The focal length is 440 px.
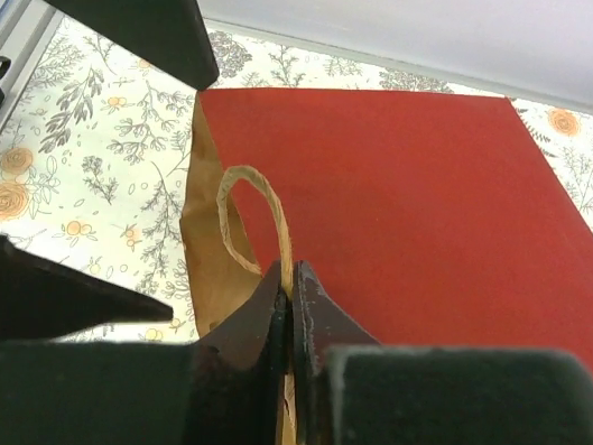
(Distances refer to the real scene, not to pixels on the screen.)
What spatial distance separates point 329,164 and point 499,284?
118 mm

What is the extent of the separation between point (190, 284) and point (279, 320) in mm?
272

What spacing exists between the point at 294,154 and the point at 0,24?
0.402 meters

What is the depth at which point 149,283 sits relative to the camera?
360 millimetres

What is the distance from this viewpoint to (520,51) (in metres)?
0.531

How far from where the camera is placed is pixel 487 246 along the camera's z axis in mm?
259

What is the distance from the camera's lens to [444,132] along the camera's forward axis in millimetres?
302

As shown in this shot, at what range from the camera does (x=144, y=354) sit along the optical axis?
34mm

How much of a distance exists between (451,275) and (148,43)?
0.185 meters

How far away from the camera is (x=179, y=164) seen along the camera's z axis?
0.410 metres

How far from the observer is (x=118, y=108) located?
42.5 centimetres

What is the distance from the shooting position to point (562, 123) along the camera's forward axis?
51.2 cm

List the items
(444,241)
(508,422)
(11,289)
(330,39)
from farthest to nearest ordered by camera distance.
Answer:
(330,39), (444,241), (11,289), (508,422)

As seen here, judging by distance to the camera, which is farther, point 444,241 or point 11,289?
point 444,241

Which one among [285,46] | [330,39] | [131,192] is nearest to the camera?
[131,192]

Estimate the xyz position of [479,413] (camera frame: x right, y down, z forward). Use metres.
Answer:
(0.013, 0.014, 0.031)

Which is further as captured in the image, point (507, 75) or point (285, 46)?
point (507, 75)

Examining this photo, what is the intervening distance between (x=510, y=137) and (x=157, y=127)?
0.313 metres

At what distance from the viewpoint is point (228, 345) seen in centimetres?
7.7

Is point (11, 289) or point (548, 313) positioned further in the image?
point (548, 313)

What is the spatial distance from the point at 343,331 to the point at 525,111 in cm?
51.9

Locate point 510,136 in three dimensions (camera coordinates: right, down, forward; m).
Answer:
(0.163, -0.066, 0.333)

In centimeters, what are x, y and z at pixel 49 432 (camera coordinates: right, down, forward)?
(-1.7, 1.5, 3.1)
